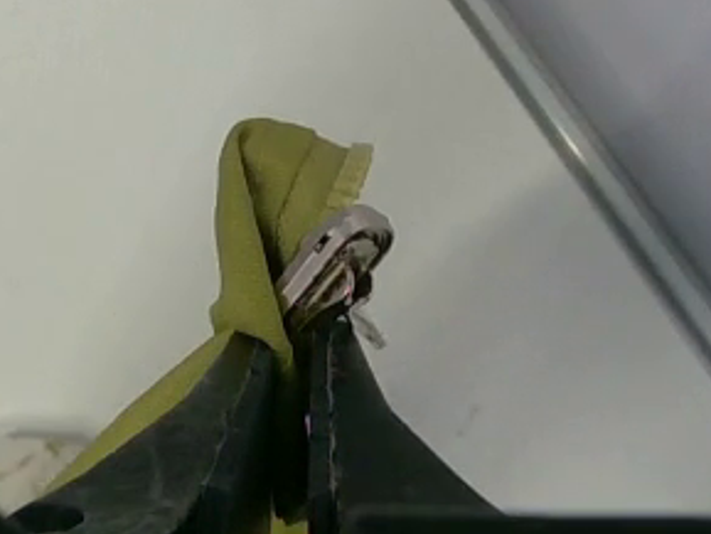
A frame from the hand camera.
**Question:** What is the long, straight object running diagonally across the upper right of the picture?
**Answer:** A shiny metal strip

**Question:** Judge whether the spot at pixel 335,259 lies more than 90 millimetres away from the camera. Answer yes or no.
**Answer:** Yes

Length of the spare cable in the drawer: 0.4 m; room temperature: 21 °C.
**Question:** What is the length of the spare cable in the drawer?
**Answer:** The spare cable in the drawer is 0.4 m long.

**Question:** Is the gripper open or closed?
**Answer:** The gripper is closed, pinching what it holds.

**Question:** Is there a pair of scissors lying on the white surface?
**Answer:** No, there are no scissors on the white surface.

